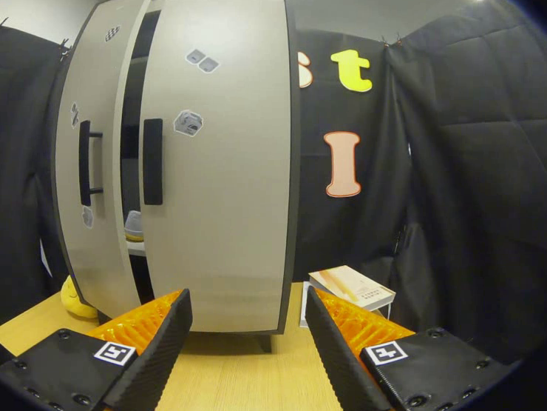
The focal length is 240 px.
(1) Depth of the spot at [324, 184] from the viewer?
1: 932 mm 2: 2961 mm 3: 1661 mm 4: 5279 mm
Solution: 1
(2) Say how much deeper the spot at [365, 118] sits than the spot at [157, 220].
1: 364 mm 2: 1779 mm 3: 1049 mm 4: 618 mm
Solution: 4
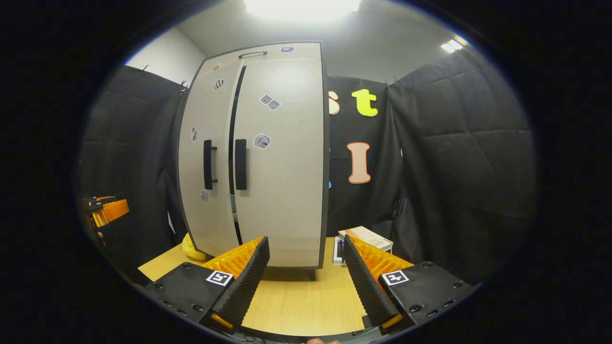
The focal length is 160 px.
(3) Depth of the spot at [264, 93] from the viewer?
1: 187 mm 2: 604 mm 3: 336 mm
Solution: 3
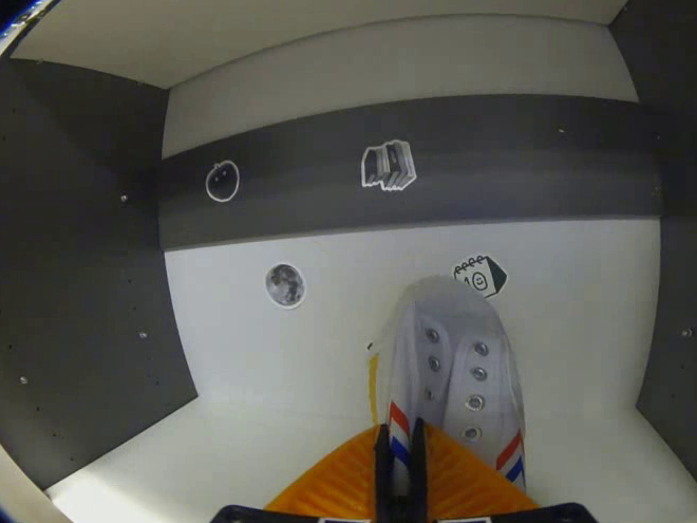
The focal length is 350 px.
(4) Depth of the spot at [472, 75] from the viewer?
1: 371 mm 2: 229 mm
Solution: 2
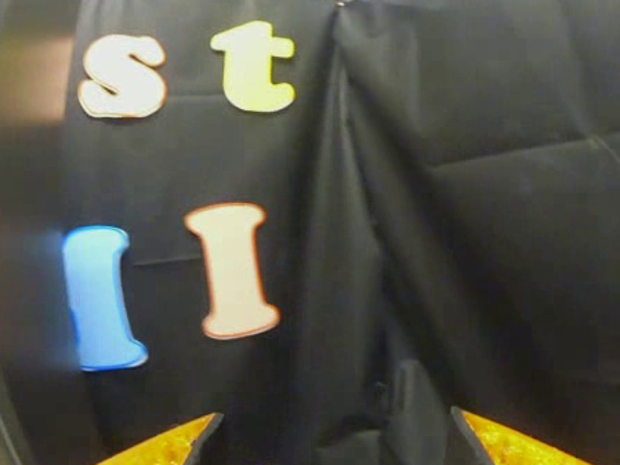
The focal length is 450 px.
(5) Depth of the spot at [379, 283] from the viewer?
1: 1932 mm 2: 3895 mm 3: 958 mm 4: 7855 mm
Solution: 3
